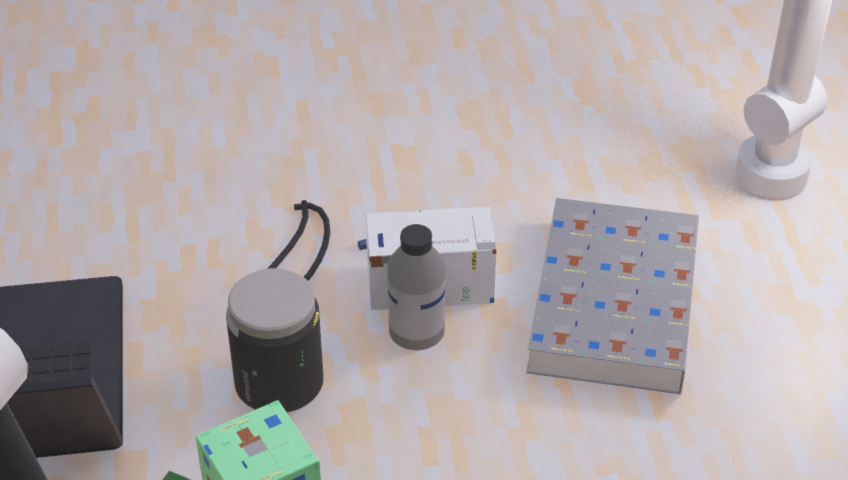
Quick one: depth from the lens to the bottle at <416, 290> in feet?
5.0ft
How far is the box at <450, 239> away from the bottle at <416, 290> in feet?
0.3ft
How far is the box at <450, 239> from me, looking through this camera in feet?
5.2ft
